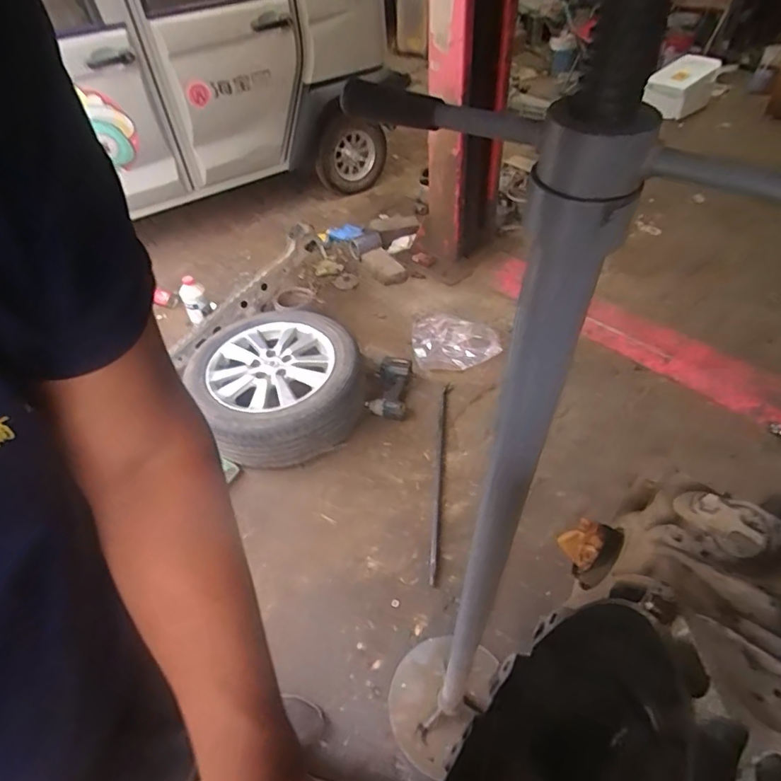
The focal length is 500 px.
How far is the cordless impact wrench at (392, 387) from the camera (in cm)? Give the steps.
Opposite edges: (393, 357), (385, 418)
Physical size across the view ≈ 22.5 cm
Apparent size = √((393 - 385)² + (418 - 357)²) = 62 px
Distance = focal length × physical size / apparent size = 500 × 22.5 / 62 = 181.5 cm
